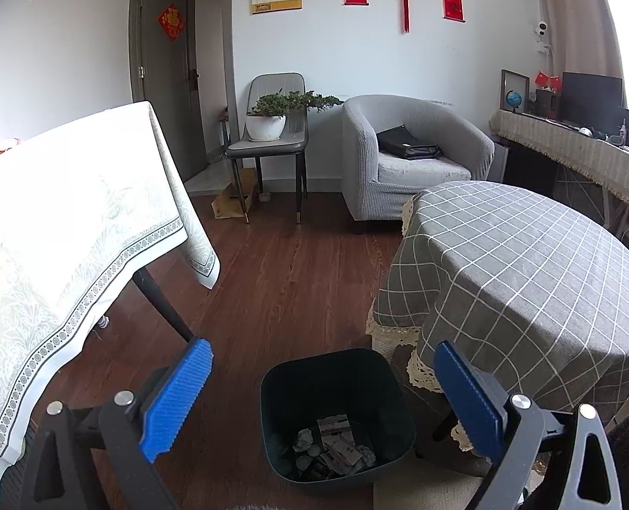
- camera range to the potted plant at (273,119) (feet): 4.4
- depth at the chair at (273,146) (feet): 4.3
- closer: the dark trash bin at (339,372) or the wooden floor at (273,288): dark trash bin
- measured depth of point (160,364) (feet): 2.5
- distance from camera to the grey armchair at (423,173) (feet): 3.8
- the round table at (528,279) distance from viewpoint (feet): 0.8
